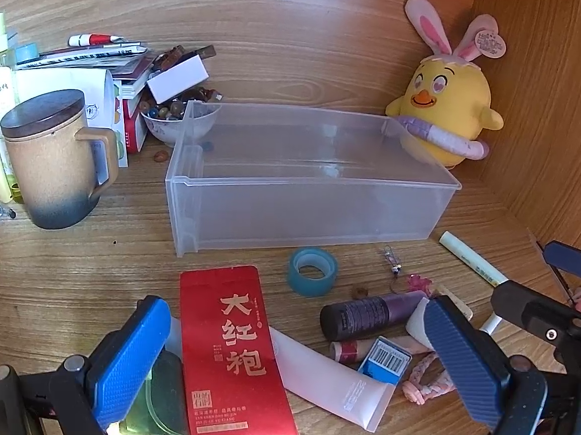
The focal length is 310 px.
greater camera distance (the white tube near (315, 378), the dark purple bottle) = the dark purple bottle
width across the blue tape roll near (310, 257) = 37 millimeters
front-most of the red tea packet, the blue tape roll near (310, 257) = the red tea packet
